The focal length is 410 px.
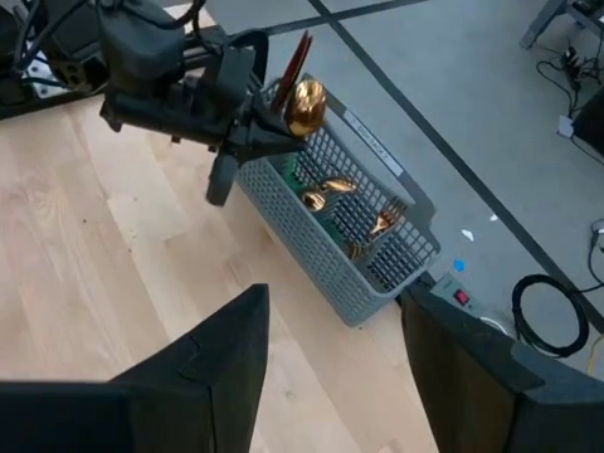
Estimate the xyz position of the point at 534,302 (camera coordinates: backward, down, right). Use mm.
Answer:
(-1557, 293, 893)

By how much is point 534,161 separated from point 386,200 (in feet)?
6.048

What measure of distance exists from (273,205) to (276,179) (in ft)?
0.191

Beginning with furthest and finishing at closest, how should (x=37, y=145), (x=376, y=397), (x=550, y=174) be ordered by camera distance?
(x=550, y=174) → (x=37, y=145) → (x=376, y=397)

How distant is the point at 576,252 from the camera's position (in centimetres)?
174.8

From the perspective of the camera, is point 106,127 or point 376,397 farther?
point 106,127

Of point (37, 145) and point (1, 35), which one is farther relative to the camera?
point (37, 145)

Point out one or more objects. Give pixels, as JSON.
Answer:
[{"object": "caddy", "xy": [360, 263]}]

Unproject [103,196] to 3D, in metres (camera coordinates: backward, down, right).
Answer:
(-0.600, -0.044, -0.295)

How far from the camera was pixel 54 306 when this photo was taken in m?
0.512

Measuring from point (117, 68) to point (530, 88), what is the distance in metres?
2.504

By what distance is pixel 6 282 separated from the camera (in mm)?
516

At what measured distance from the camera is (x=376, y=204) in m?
0.511

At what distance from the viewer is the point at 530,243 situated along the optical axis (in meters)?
1.732

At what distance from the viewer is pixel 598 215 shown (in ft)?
6.172

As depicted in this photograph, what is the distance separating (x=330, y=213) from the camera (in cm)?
58.6

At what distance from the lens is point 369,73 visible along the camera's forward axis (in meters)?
2.127

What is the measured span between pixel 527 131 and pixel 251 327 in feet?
7.854
